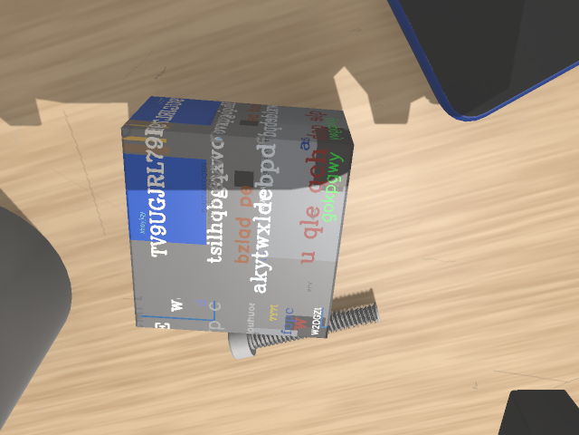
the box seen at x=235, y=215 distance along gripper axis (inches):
2
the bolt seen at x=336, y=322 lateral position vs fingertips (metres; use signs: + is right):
0.03
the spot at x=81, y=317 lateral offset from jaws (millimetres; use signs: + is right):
-69
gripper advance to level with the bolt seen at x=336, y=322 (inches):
3
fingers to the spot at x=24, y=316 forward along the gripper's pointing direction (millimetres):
61
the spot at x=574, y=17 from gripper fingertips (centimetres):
13
